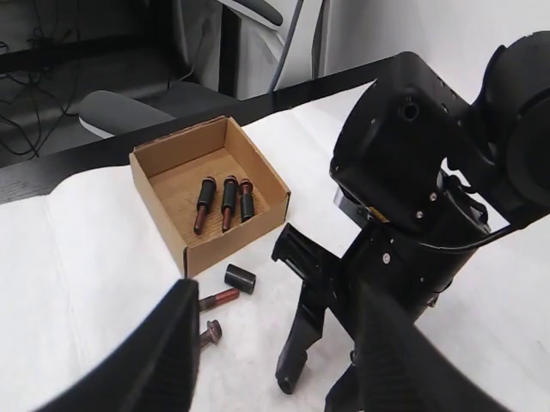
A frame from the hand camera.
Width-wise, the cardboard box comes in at 14.4 cm.
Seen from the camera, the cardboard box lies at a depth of 53.3 cm.
